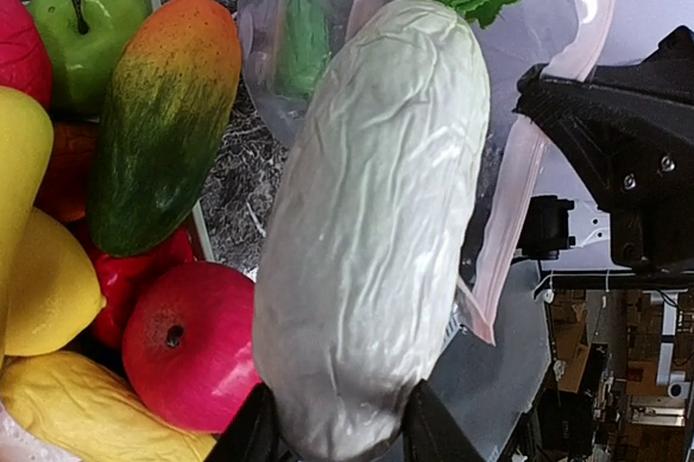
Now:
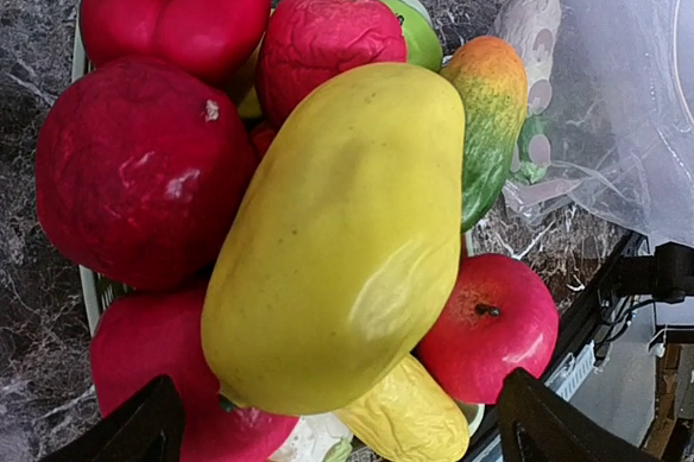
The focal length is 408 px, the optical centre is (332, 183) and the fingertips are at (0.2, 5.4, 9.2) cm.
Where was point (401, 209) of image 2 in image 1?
out of view
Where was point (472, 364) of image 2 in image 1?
[158, 399]
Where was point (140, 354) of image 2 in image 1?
out of view
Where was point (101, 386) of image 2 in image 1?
out of view
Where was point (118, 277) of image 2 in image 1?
out of view
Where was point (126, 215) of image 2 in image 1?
out of view
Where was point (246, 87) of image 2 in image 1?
out of view
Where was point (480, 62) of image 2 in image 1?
[149, 35]
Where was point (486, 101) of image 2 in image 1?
[147, 85]
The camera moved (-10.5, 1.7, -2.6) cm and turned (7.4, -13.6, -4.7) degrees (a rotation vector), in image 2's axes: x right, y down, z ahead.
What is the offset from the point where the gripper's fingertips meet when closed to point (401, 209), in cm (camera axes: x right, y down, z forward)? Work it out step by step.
In image 1: out of view, so can't triangulate
Depth by eye ≈ 9.2 cm
Right of the camera = (x - centre x) * depth / focal length = (401 - 332) * 9.2 / 408 = 1.6 cm
Down from the camera = (y - centre y) * depth / focal length = (209 - 183) * 9.2 / 408 = 0.6 cm
From the fingertips = (right, down, depth) - fingertips = (1.6, 0.6, 9.2) - (0.2, 5.4, 9.2) = (1.4, -4.8, 0.0) cm
Between the fingers? no
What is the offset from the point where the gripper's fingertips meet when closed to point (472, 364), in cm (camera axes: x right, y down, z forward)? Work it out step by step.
In image 1: (158, 399)
Lens distortion: too large to triangulate
Depth by eye ≈ 16.3 cm
Right of the camera ≈ 6.3 cm
Down from the camera ≈ 8.1 cm
From the fingertips = (right, down, depth) - fingertips = (6.3, 8.1, 16.3) - (0.2, 5.4, 9.2) = (6.1, 2.7, 7.1) cm
Between the fingers? no
